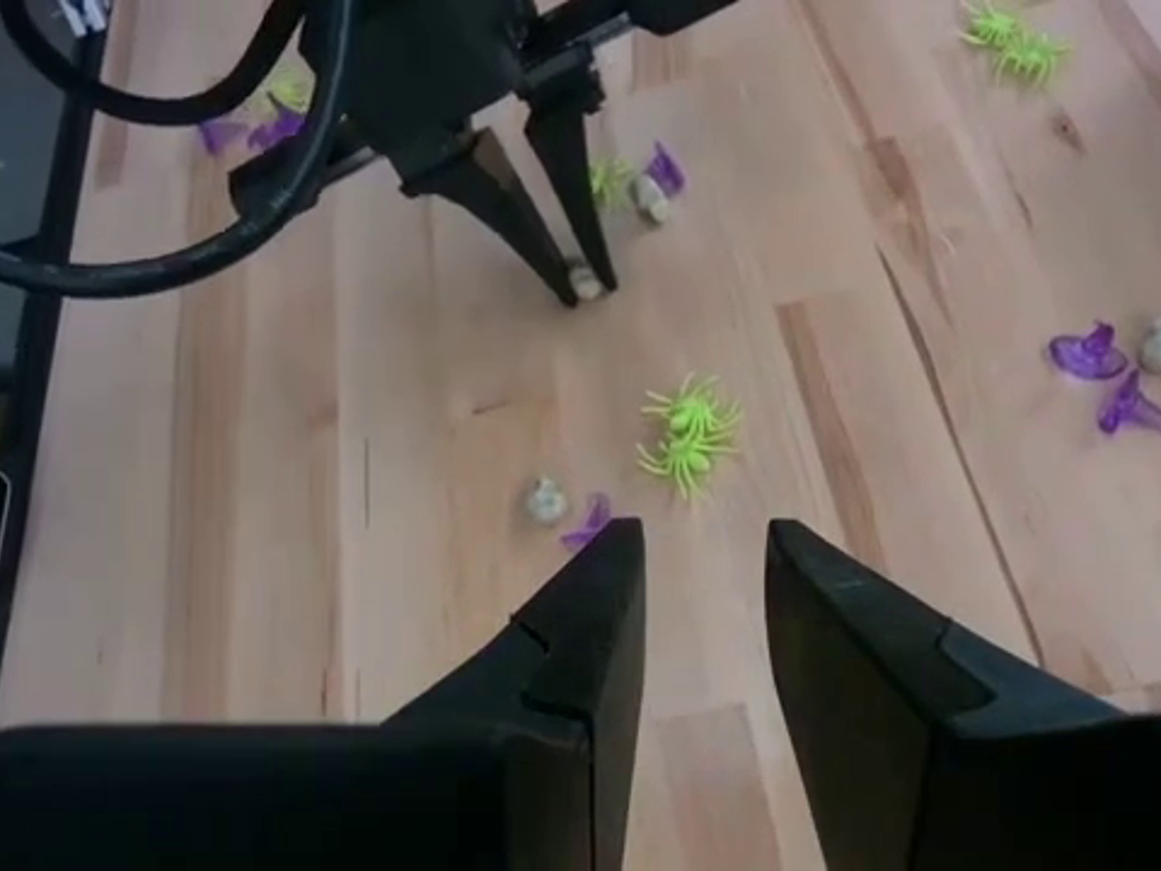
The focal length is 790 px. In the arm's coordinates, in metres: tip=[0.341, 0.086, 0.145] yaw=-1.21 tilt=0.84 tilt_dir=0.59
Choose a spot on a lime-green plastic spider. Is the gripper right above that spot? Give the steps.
Lime-green plastic spider: pixel (688, 446)
Going straight down, the gripper lands at: (799, 697)
Error right in the image ~ -0.031 m
Error up in the image ~ 0.084 m
Image right, in the arm's axes = (cos(yaw), sin(yaw)) = (cos(-1.21), sin(-1.21)) = (0.353, -0.936)
Image up, in the arm's axes = (-sin(yaw), cos(yaw)) = (0.936, 0.353)
Move = error right * image right + error up * image up = -0.031 * (0.353, -0.936) + 0.084 * (0.936, 0.353) = (0.068, 0.059) m
Target = tip + move = (0.341, 0.086) + (0.068, 0.059) = (0.409, 0.145) m
Distance to move = sqrt(0.068**2 + 0.059**2) = 0.090 m
Lined up (within 0.02 m)? 0.090 >= 0.02, so no
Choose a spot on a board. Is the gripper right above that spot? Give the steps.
Board: pixel (688, 303)
Going straight down, the gripper lands at: (799, 697)
Error right in the image ~ -0.030 m
Error up in the image ~ 0.145 m
Image right, in the arm's axes = (cos(yaw), sin(yaw)) = (cos(-1.21), sin(-1.21)) = (0.353, -0.936)
Image up, in the arm's axes = (-sin(yaw), cos(yaw)) = (0.936, 0.353)
Move = error right * image right + error up * image up = -0.030 * (0.353, -0.936) + 0.145 * (0.936, 0.353) = (0.125, 0.079) m
Target = tip + move = (0.341, 0.086) + (0.125, 0.079) = (0.466, 0.165) m
Distance to move = sqrt(0.125**2 + 0.079**2) = 0.148 m
Lined up (within 0.02 m)? 0.148 >= 0.02, so no
